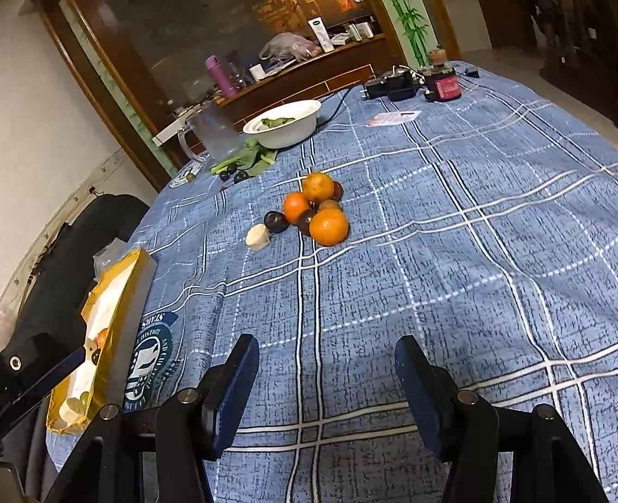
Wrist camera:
sensor-to-spot at pixel (419, 405) distance (millimeters): 77
the spot at pixel (150, 117) camera range (millimeters): 1222
estimated 3D distance, the spot at pixel (151, 168) to the spot at pixel (150, 117) (millimeters): 358
